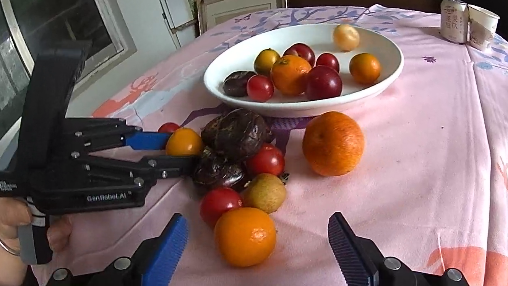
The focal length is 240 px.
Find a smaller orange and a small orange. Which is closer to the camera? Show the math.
Smaller orange: at (364, 66), depth ≈ 21.7 cm
Small orange: at (245, 233), depth ≈ 12.5 cm
Compare the depths: 12.5 < 21.7
Closer to the camera: small orange
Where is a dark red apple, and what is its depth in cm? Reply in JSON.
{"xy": [302, 50], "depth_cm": 25.8}
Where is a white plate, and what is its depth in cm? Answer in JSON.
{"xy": [239, 57], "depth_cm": 34.3}
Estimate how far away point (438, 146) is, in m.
0.163
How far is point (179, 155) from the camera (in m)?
0.196
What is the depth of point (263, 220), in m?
0.131
